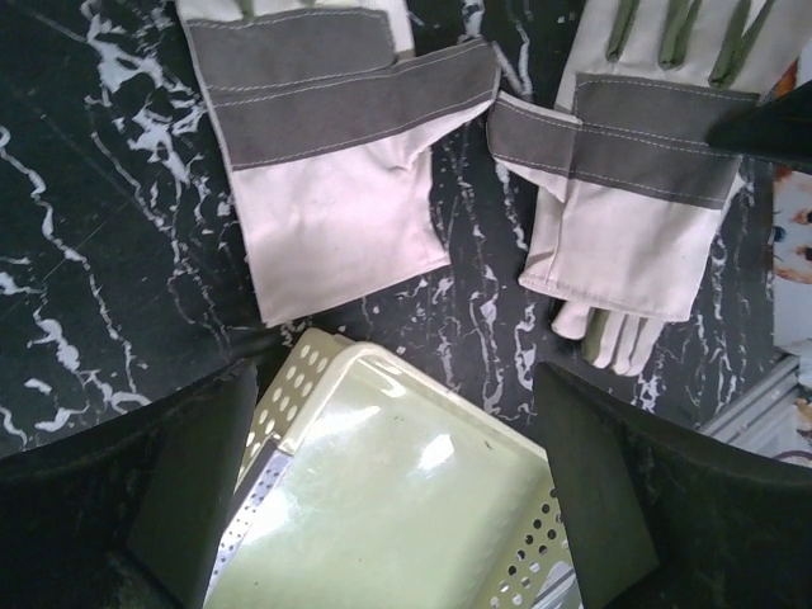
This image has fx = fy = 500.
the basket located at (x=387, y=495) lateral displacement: Left 0.6 centimetres
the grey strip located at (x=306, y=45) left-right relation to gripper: Left
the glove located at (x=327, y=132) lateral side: Left
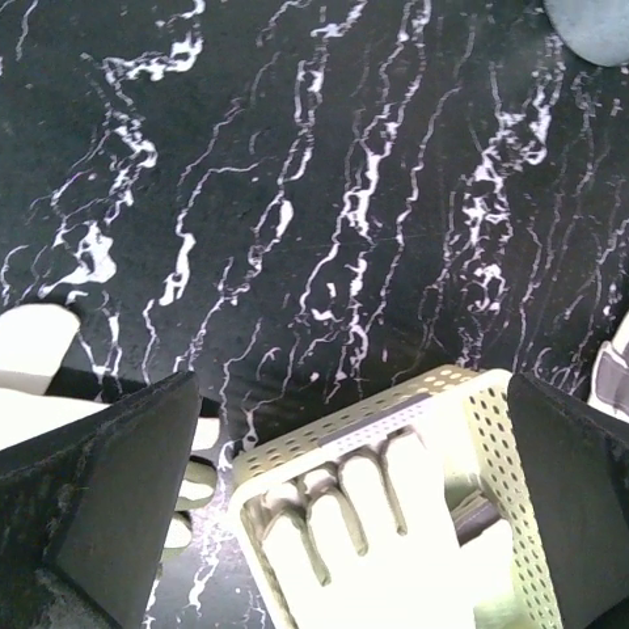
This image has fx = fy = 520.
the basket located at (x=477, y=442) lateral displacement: Right 10.3 centimetres
